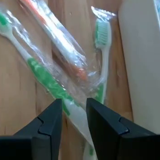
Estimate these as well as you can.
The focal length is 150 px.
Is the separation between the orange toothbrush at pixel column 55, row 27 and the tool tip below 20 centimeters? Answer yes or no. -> Yes
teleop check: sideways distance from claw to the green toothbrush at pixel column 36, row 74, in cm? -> left: 3.4
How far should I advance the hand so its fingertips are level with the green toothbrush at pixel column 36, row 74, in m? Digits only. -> 0.033
